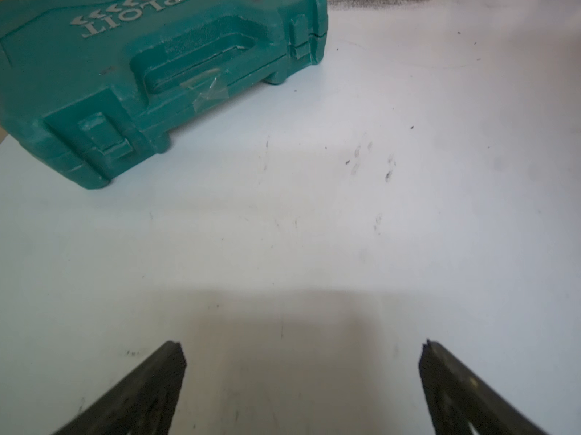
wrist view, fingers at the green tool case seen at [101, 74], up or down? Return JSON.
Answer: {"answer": "up"}
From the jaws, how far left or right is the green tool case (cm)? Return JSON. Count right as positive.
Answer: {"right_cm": -12.5}
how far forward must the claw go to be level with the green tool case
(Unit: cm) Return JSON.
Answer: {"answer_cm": 10.9}
